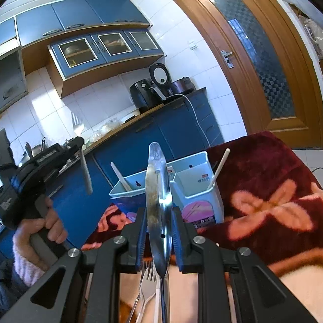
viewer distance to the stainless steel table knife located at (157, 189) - 4.7 in
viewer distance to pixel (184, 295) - 5.5 in
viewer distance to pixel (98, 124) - 48.2 in
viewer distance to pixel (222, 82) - 48.3 in
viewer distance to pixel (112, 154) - 30.8 in
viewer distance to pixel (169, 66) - 57.3 in
